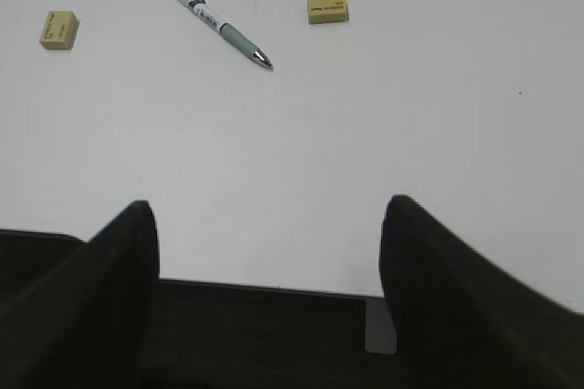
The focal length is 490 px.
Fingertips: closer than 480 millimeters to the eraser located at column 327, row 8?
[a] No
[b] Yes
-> b
